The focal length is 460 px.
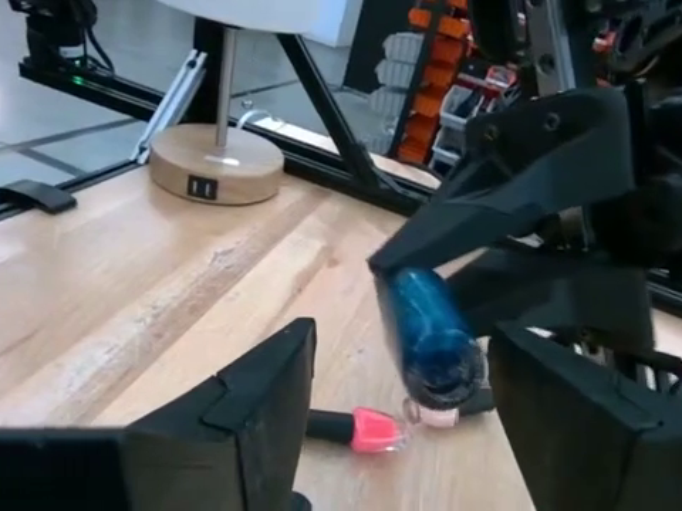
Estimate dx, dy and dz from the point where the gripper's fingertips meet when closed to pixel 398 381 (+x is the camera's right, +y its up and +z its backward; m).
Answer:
(0.026, -0.067, -0.205)

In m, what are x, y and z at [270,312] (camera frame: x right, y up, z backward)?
(-0.052, -0.043, -0.344)

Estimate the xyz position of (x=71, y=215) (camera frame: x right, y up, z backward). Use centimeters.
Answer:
(-22.6, 3.4, -38.9)

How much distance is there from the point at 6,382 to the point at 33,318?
0.051 m

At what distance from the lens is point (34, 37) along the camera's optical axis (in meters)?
0.602

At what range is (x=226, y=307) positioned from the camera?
1.110ft

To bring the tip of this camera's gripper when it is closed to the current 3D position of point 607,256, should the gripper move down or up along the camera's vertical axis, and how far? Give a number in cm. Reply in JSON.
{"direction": "up", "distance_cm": 1.9}

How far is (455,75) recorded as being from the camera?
2.259m

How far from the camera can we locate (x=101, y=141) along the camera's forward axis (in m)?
2.496

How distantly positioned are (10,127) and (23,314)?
2.657 meters

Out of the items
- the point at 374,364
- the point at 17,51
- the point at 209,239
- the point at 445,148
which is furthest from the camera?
the point at 17,51

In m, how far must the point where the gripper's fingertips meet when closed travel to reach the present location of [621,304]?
0.075

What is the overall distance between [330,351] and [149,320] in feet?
0.406

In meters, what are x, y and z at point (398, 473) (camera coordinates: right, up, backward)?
(0.032, -0.122, -0.253)

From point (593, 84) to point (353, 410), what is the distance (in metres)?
0.218

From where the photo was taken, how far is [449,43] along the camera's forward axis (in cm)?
228.4

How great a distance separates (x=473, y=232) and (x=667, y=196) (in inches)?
2.49

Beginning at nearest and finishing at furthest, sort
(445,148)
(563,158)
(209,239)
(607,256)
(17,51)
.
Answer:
(563,158) → (607,256) → (209,239) → (445,148) → (17,51)

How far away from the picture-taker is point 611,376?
0.072 meters

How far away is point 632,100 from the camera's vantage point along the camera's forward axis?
0.429 ft

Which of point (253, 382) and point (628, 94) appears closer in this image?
point (253, 382)

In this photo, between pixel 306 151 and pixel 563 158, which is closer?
pixel 563 158

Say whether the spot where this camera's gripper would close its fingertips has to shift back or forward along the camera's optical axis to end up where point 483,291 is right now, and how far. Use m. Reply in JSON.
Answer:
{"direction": "forward", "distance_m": 0.028}

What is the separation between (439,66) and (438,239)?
246.6 cm

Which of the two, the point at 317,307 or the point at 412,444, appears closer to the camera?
the point at 412,444

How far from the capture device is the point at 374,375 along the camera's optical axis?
1.031 feet

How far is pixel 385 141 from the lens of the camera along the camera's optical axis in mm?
2661
